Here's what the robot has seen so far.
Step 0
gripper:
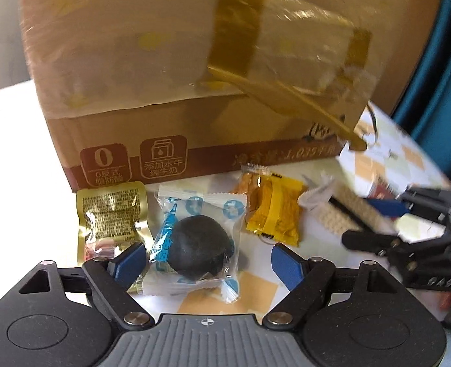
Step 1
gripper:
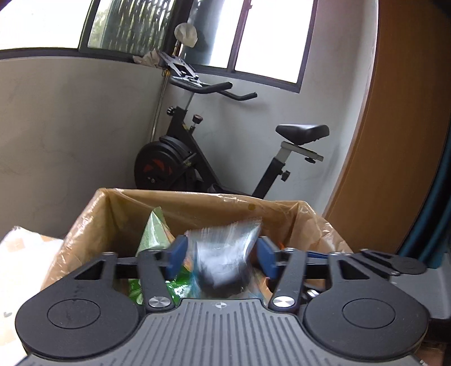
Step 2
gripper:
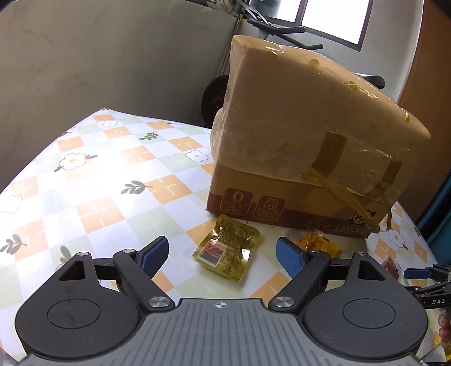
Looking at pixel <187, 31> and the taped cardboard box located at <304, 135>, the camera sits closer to the taped cardboard box located at <304, 135>.
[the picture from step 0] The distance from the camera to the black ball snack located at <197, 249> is 13.9 cm.
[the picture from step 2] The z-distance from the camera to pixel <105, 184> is 28.9 cm.
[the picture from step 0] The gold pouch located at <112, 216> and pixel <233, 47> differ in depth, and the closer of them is pixel <233, 47>.
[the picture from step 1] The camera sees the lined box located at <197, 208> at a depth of 27.2 cm.
